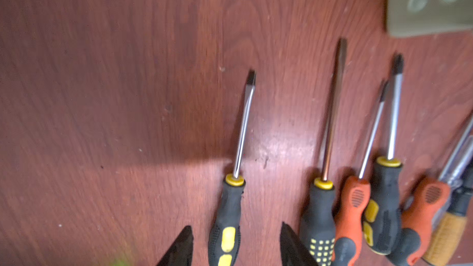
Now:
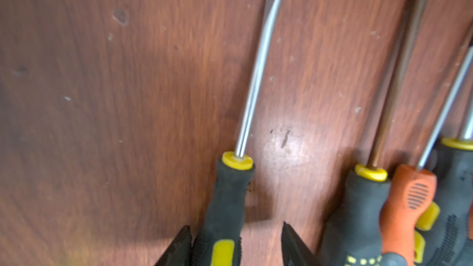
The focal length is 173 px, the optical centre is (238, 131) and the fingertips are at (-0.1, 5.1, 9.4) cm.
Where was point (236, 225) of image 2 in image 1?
[236, 219]
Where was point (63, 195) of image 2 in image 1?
[135, 202]
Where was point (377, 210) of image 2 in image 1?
[329, 208]
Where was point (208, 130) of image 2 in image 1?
[217, 162]
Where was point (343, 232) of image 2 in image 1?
[308, 222]
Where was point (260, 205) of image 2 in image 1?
[253, 206]
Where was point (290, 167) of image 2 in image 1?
[271, 181]
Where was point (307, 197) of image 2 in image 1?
[285, 200]
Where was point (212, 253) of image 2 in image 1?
[222, 235]
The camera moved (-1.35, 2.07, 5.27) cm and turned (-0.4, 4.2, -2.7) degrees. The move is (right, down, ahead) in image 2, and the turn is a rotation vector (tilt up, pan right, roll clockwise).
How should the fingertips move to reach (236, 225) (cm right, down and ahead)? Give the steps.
Same point in image 1: (236, 219)
Lens distortion: small
Corrected for the turn = (236, 219) rotated by (0.4, -4.2, 2.7) degrees = (219, 217)
Parallax in x = 219 - 236 = -17 px
Pixels from centre = 219 - 238 = -19 px
Depth = (focal length * move right - pixels from centre * move ahead) / parallax = (173 * (-1.35) - (-19) * 5.27) / (-17) = (-233.55 - (-100.13)) / (-17) = -133.42 / (-17) = 7.8 cm
Right of the camera ≈ -0.1 cm
Down from the camera ≈ 4.0 cm
From the fingertips = (right, down, depth) - fingertips = (-0.1, 4.0, 7.8) - (-0.1, 5.1, 9.4) = (0.0, -1.1, -1.6) cm
If I closed now, would that point be between the fingertips? maybe
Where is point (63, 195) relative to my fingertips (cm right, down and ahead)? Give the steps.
Same point in image 1: (135, 202)
Lens distortion: small
Corrected for the turn = (135, 202) rotated by (0.4, -4.2, 2.7) degrees = (114, 199)
Parallax in x = 114 - 63 = 51 px
Pixels from centre = 114 - 238 = -124 px
Depth = (focal length * move right - pixels from centre * move ahead) / parallax = (173 * (-1.35) - (-124) * 5.27) / 51 = (-233.55 - (-653.48)) / 51 = 419.93 / 51 = 8.2 cm
Right of the camera ≈ -8.3 cm
Down from the camera ≈ 2.8 cm
From the fingertips = (right, down, depth) - fingertips = (-8.3, 2.8, 8.2) - (-0.1, 5.1, 9.4) = (-8.2, -2.3, -1.2) cm
If I closed now, would that point be between the fingertips? no
